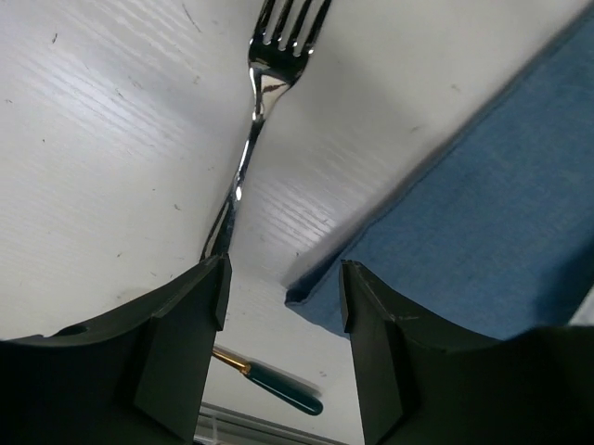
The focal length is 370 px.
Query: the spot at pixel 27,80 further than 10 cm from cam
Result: Yep.
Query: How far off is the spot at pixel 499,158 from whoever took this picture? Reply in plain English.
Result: From the viewpoint of this photo, the spot at pixel 499,158 is 19.6 cm away.
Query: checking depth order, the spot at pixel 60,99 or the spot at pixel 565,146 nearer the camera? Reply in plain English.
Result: In the comparison between the spot at pixel 60,99 and the spot at pixel 565,146, the closer to the camera is the spot at pixel 60,99.
